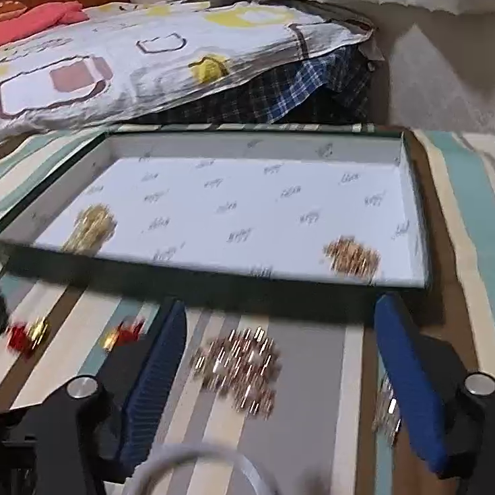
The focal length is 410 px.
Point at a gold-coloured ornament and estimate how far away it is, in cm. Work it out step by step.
Pixel: (348, 254)
Edge pixels: (323, 249), (378, 263)
Size in pixels = √((378 − 323)² + (263 − 249)²) = 57 px
Physical size ≈ 4.1 cm
Depth = focal length × physical size ÷ size in pixels = 410 × 4.1 ÷ 57 = 29.5 cm
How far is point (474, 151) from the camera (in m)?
0.412
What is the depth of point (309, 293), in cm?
22.5
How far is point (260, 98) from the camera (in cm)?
91.5
